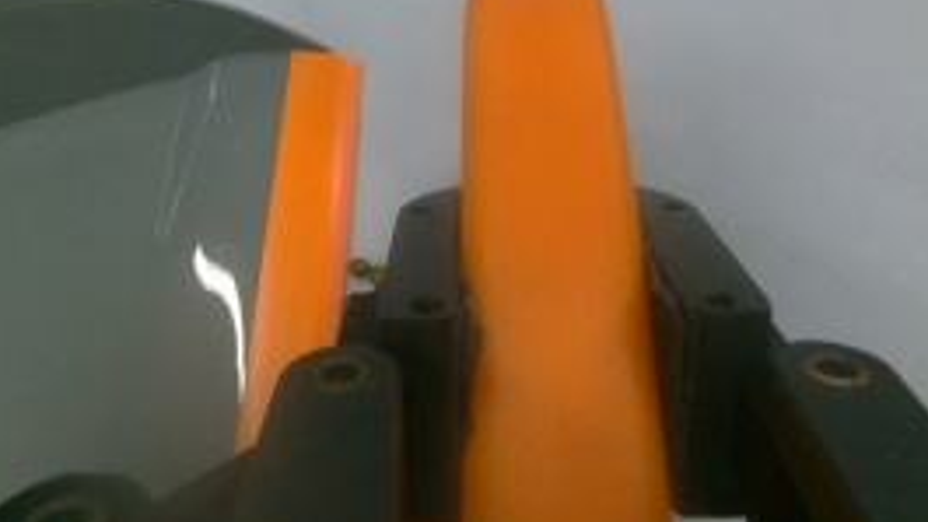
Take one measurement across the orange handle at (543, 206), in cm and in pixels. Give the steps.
Real span ≈ 2.2 cm
Edges: (464, 206), (635, 206)
Span in the image = 635 - 464 = 171 px
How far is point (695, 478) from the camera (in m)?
0.080
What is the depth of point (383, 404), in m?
0.068
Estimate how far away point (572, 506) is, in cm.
7.5
